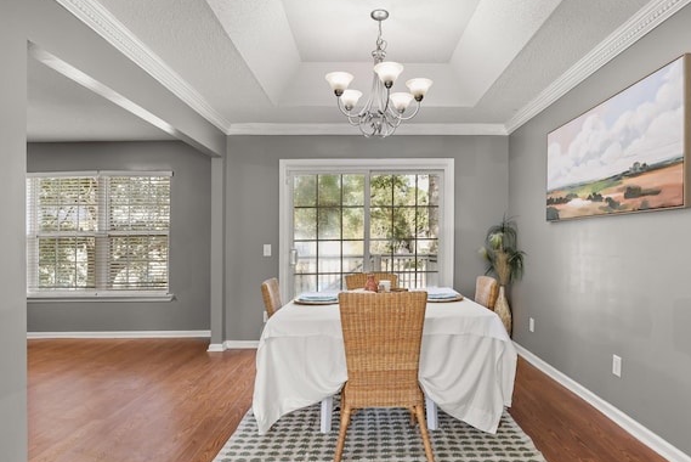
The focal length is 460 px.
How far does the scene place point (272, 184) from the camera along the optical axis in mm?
5055

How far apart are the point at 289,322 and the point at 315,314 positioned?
0.17m

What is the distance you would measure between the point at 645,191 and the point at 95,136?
5.52 metres

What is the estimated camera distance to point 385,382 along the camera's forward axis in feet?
7.61

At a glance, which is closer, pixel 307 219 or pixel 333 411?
pixel 333 411

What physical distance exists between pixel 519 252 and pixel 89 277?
199 inches

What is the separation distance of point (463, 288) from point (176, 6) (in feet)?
12.4

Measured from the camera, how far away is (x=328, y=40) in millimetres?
3667

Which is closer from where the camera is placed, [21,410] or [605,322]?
[21,410]

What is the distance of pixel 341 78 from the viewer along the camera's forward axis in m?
2.97

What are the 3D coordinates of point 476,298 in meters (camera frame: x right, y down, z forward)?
(0.99, 0.51, 3.45)

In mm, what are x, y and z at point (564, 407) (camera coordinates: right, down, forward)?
(1527, 1236, 3170)

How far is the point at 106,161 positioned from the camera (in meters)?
5.64

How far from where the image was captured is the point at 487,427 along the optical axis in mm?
2606

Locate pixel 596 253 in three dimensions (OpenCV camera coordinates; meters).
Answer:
(1.77, 0.16, 3.21)

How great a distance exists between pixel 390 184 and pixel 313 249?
1.13m

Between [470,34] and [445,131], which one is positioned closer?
[470,34]

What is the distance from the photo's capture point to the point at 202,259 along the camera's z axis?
18.4 ft

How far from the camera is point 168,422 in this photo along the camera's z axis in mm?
2975

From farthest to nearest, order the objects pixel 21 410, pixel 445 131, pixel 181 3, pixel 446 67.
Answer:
pixel 445 131
pixel 446 67
pixel 181 3
pixel 21 410

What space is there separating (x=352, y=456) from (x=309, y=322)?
2.48 ft

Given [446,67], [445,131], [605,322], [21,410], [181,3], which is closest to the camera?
[21,410]

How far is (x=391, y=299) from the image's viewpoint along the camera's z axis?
88.1 inches
